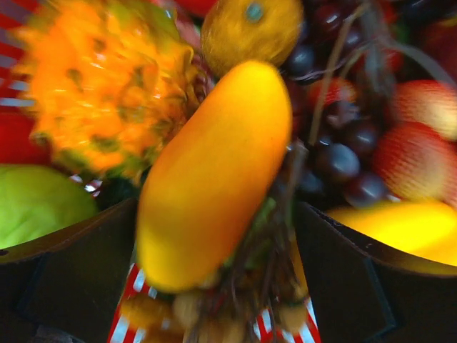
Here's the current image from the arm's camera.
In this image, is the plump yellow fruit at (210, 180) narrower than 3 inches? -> yep
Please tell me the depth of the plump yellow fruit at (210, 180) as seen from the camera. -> about 4.6 inches
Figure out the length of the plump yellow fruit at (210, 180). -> about 4.5 inches
